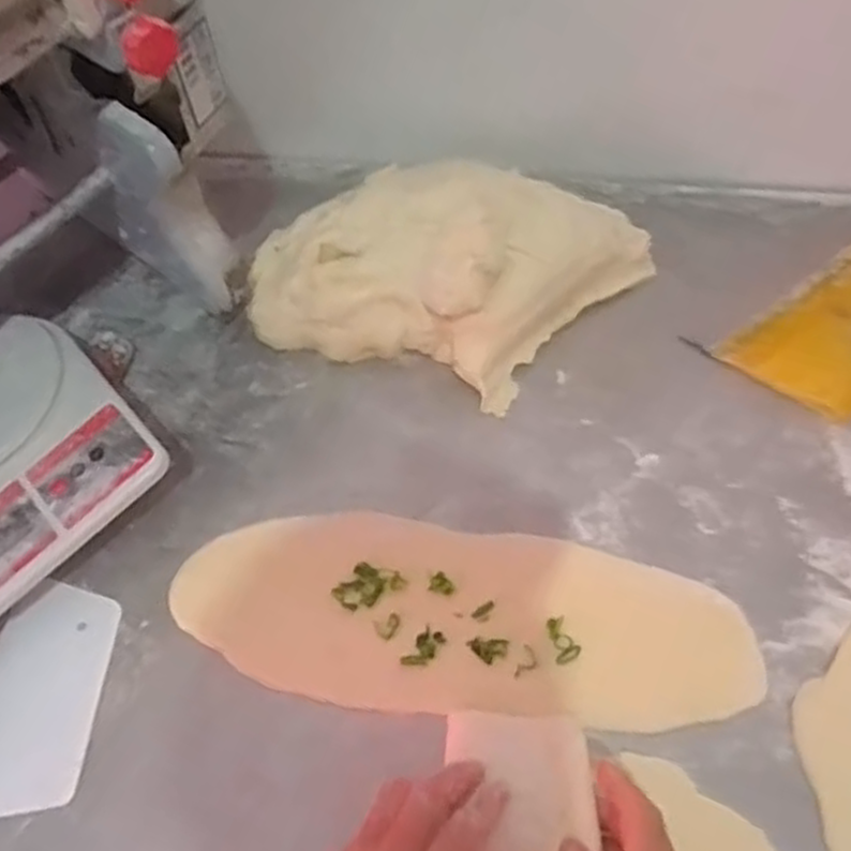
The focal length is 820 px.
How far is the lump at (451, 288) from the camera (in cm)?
59.8
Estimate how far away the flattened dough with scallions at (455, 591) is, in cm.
51.6
